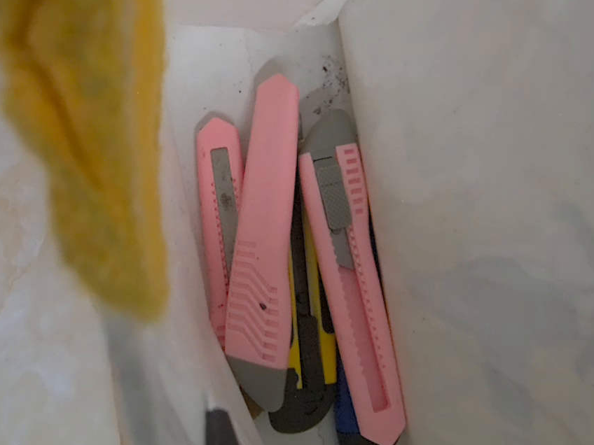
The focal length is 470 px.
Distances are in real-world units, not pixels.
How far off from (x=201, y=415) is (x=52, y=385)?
8.42 inches

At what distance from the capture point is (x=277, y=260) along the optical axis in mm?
248

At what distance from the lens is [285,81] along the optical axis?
26.4cm

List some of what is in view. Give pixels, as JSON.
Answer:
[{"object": "blurred yellow handle", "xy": [92, 91]}]

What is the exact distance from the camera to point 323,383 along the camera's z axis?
0.257 metres

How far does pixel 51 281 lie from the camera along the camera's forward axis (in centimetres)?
25.7

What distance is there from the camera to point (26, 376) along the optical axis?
10.06 inches

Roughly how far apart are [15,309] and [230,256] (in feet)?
0.431

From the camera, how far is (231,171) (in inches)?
10.16

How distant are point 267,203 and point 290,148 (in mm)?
31

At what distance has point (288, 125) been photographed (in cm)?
26.0

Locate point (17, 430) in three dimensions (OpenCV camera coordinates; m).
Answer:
(-0.160, 0.111, 0.255)

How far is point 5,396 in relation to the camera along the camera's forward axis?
0.254 m

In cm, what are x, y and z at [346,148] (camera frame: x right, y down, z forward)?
(2.4, -3.9, 26.6)

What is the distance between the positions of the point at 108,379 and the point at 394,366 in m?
0.155
